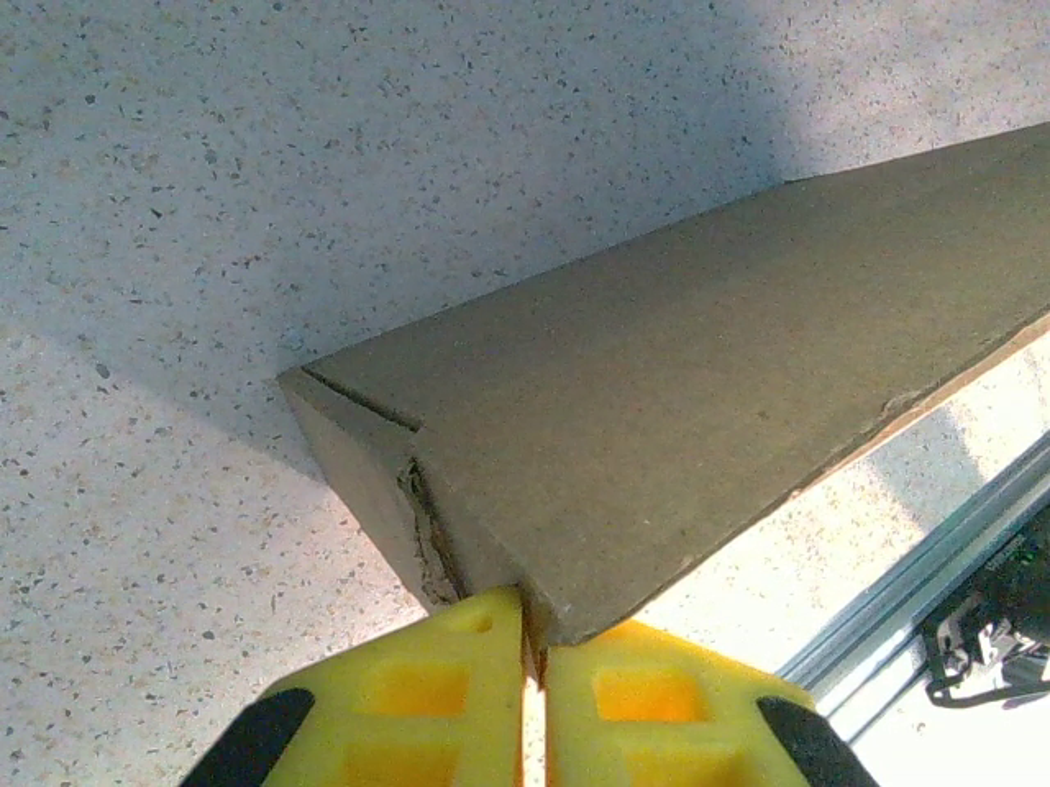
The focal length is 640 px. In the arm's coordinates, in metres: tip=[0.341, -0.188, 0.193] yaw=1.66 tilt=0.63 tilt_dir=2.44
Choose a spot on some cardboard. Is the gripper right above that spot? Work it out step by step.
Cardboard: pixel (566, 435)
Where the gripper would land: (459, 568)
Error right in the image: about 0.017 m
Error up in the image: about 0.026 m
Image right, in the arm's axes = (cos(yaw), sin(yaw)) = (cos(1.66), sin(1.66)) = (-0.089, 0.996)
Image up, in the arm's axes = (-sin(yaw), cos(yaw)) = (-0.996, -0.089)
Move = error right * image right + error up * image up = 0.017 * (-0.089, 0.996) + 0.026 * (-0.996, -0.089) = (-0.027, 0.015) m
Target = tip + move = (0.341, -0.188) + (-0.027, 0.015) = (0.314, -0.173) m
Distance to move = sqrt((-0.027)^2 + 0.015^2) = 0.031 m
Lined up (within 0.02 m)? 0.031 >= 0.02, so no
